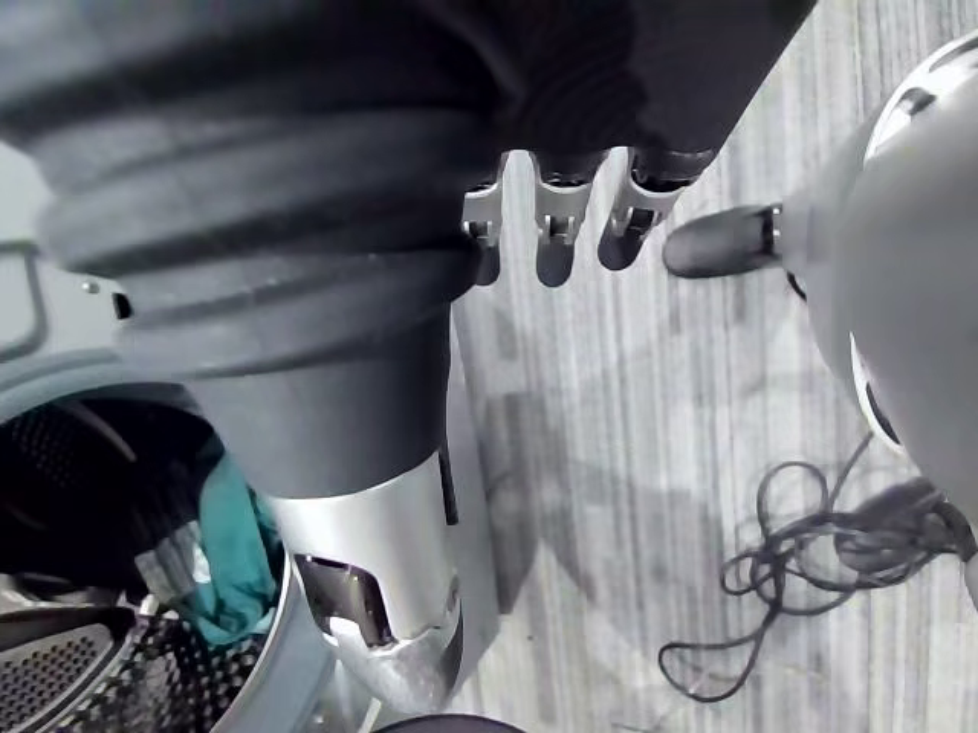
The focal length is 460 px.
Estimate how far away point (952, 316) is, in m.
0.13
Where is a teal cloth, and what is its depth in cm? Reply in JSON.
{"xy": [233, 607], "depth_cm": 42.5}
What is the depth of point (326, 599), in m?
0.07
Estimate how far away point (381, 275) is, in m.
0.05
